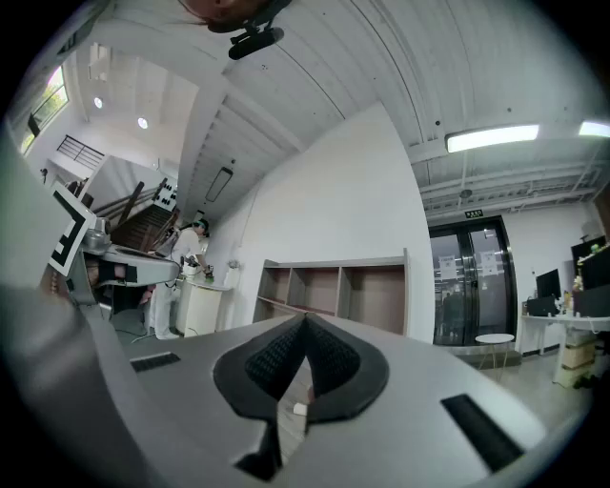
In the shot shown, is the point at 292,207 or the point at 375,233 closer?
the point at 375,233

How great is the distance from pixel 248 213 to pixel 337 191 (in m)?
1.631

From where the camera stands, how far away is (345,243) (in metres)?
0.785

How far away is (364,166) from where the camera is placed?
884mm

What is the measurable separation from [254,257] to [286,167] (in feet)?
4.116

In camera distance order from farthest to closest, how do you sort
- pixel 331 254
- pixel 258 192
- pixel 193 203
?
pixel 193 203 → pixel 258 192 → pixel 331 254

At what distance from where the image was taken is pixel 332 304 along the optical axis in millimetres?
700

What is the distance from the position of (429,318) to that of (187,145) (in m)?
3.463

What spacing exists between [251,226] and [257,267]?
2.408ft

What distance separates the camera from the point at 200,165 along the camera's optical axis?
2.195 m

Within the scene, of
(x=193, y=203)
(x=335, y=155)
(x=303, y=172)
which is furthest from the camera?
(x=193, y=203)

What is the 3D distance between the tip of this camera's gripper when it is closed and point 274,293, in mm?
1003

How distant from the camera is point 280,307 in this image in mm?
926

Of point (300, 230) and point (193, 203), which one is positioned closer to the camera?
point (300, 230)

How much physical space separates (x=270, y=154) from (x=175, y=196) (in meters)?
3.364

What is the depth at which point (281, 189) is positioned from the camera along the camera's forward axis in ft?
5.288

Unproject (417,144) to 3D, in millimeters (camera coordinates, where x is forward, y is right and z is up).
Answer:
(1341, 1406, 1254)

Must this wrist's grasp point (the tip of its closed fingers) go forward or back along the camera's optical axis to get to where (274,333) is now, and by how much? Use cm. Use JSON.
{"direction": "back", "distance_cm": 2.6}

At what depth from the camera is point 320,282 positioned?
798mm

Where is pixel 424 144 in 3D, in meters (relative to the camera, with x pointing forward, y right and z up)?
(1.292, 1.476, 1.241)

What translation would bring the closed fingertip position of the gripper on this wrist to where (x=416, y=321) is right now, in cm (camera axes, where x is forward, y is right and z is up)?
(32.0, 41.9, -24.5)

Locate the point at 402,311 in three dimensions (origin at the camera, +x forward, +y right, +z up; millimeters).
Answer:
(476, 377, -270)

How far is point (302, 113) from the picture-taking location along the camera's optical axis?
1328 mm

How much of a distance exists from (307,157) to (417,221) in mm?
1374

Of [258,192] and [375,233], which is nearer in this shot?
[375,233]

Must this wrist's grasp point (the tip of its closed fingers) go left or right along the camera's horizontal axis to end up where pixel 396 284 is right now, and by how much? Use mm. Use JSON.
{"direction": "right", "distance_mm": 380}

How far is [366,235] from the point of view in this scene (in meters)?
0.712
